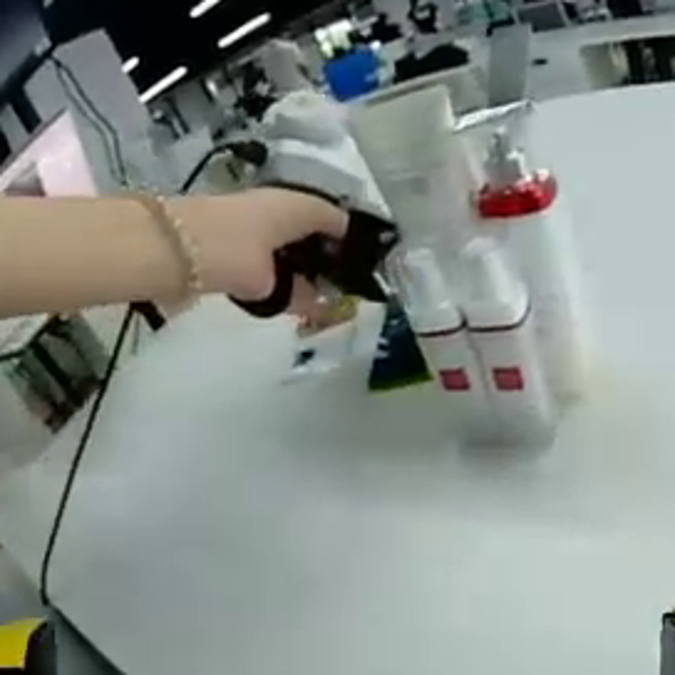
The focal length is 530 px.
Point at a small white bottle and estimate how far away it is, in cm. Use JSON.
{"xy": [522, 410], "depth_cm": 26.3}
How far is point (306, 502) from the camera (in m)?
0.325
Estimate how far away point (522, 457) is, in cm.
27.8
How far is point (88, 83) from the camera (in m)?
3.619
